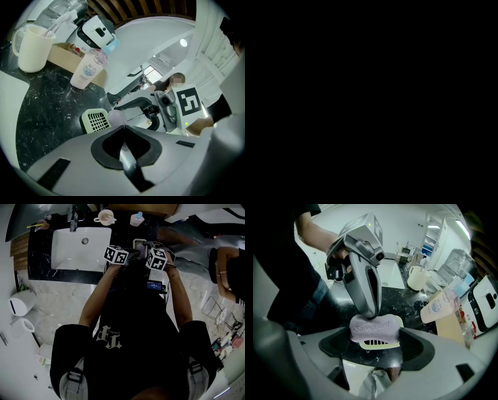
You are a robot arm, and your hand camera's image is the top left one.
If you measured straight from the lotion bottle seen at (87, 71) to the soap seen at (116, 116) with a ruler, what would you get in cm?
14.6cm
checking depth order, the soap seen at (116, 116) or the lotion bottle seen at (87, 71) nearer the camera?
The soap
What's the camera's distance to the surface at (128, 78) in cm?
104.7cm
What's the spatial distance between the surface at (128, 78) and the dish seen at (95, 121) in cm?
100.7cm
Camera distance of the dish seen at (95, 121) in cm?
15.0cm
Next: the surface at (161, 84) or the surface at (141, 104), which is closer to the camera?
The surface at (141, 104)
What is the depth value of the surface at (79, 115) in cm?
12.6cm
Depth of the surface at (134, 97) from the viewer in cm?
14.1cm
